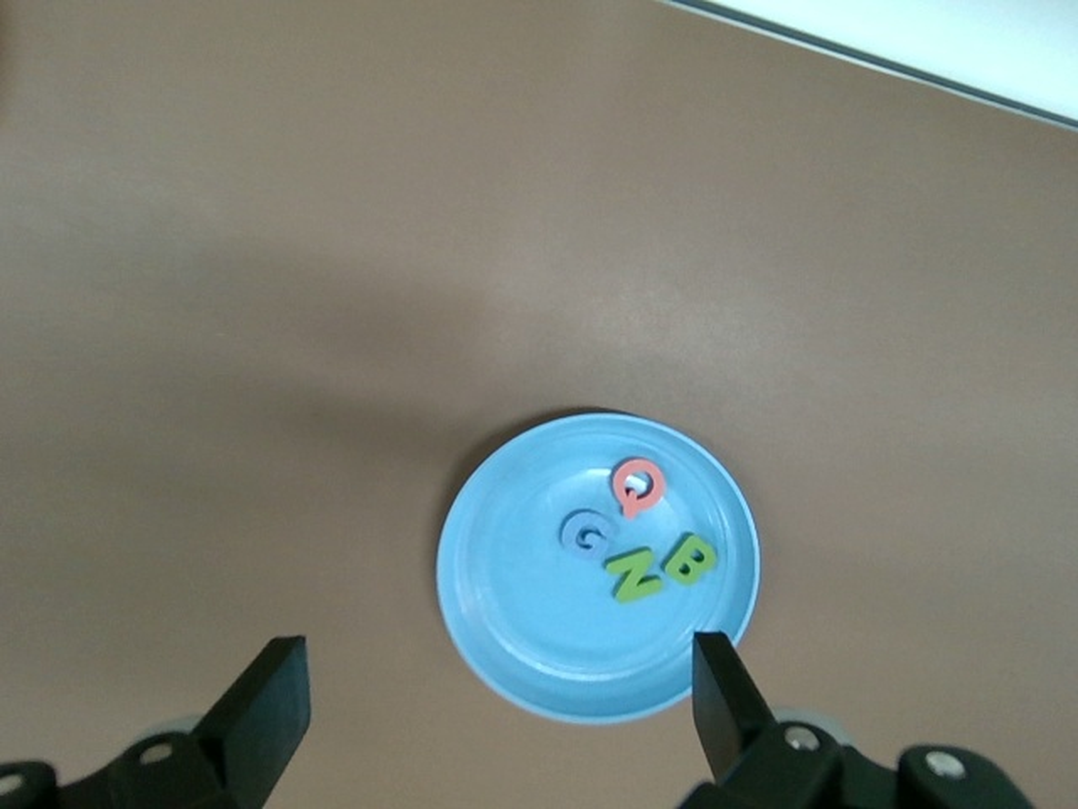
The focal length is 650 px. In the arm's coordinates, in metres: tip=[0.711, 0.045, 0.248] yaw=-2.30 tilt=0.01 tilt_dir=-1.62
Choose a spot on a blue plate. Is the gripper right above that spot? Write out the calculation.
Blue plate: at (541, 624)
Where the gripper would land: (517, 464)
Error right in the picture ~ 0.014 m
Error up in the picture ~ -0.107 m
Picture right, in the arm's axes = (cos(yaw), sin(yaw)) = (cos(-2.30), sin(-2.30)) = (-0.666, -0.746)
Picture up, in the arm's axes = (-sin(yaw), cos(yaw)) = (0.746, -0.666)
Move = error right * picture right + error up * picture up = 0.014 * (-0.666, -0.746) + (-0.107) * (0.746, -0.666) = (-0.089, 0.061) m
New position = tip + move = (0.711, 0.045) + (-0.089, 0.061) = (0.622, 0.106) m
Distance to move = sqrt((-0.089)**2 + 0.061**2) = 0.108 m
Lined up (within 0.02 m)? 0.108 >= 0.02, so no
